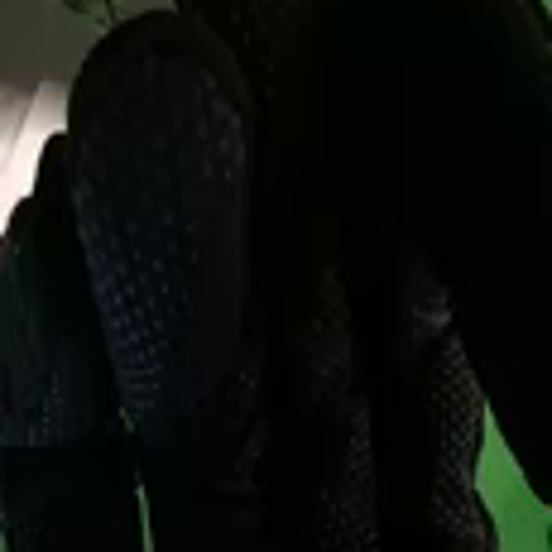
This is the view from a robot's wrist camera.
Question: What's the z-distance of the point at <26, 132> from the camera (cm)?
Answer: approx. 27.9 centimeters

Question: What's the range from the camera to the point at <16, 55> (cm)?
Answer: approx. 23.8 centimeters

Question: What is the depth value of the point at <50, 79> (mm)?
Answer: approx. 269 millimeters

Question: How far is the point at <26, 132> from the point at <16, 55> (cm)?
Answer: approx. 4.5 centimeters

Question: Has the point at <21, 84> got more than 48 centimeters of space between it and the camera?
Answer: no

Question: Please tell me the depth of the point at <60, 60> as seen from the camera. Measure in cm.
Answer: approx. 26.4 centimeters

